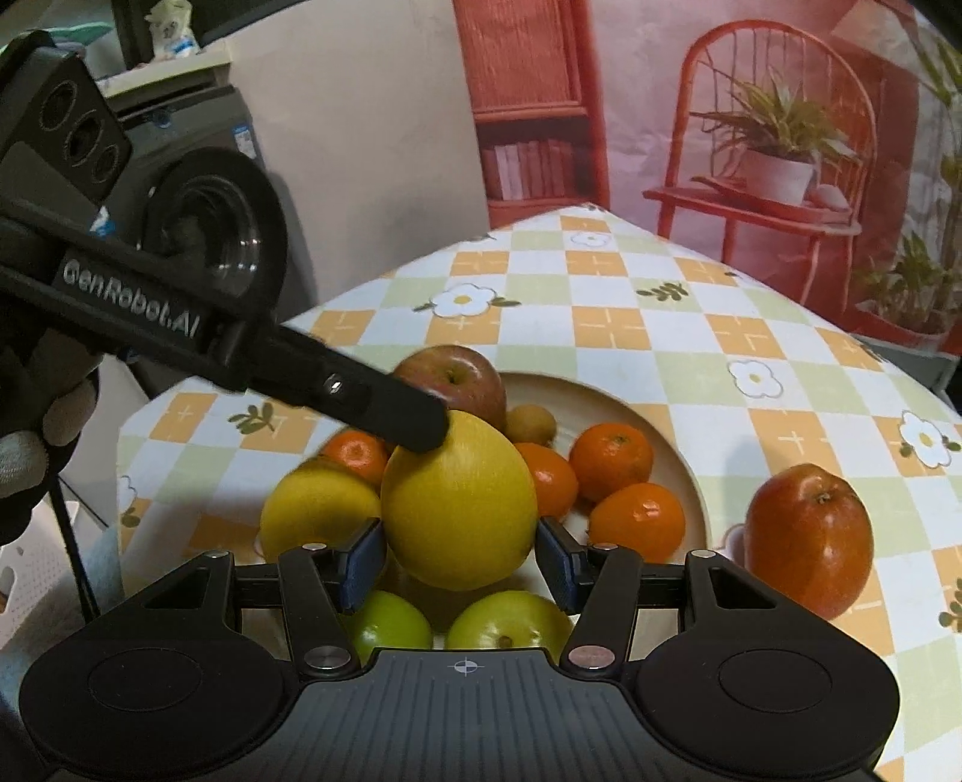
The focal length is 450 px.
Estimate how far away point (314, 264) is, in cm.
123.0
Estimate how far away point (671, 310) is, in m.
0.322
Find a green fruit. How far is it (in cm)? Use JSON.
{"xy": [385, 622], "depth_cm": 12.8}
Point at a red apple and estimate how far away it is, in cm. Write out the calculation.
Position in the image: (456, 373)
Endpoints: (412, 354), (505, 401)
Span in the image = √((505 − 412)² + (401 − 354)²) = 104 px
True span ≈ 5.0 cm
Depth = focal length × true span ÷ span in the image = 450 × 5.0 ÷ 104 = 21.6 cm
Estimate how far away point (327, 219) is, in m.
1.117
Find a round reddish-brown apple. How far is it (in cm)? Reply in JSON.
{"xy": [810, 544], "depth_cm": 12.6}
